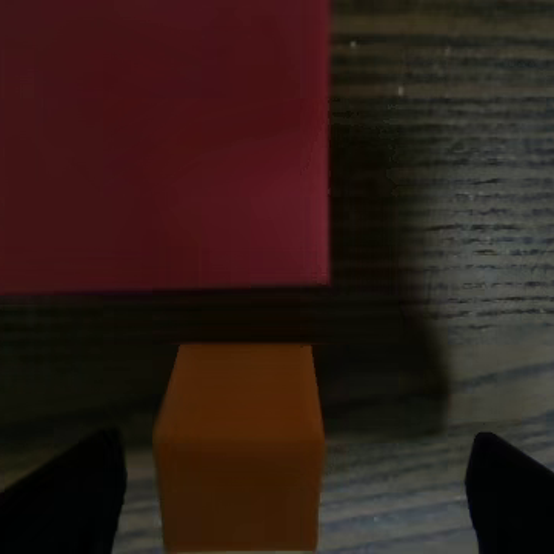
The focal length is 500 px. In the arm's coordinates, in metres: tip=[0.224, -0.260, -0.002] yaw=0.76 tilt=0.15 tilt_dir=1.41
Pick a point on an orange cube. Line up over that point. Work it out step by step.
Orange cube: at (239, 462)
Spot straight below the gripper: (290, 462)
Error right in the picture ~ -0.008 m
Error up in the picture ~ 0.017 m
Picture right, in the arm's axes = (cos(yaw), sin(yaw)) = (cos(0.76), sin(0.76)) = (0.725, 0.689)
Picture up, in the arm's axes = (-sin(yaw), cos(yaw)) = (-0.689, 0.725)
Move = error right * picture right + error up * picture up = -0.008 * (0.725, 0.689) + 0.017 * (-0.689, 0.725) = (-0.018, 0.007) m
New position = tip + move = (0.224, -0.260) + (-0.018, 0.007) = (0.206, -0.253) m
Length of the move = sqrt((-0.018)**2 + 0.007**2) = 0.019 m
Already lined up (within 0.02 m)? 0.019 < 0.02, so yes
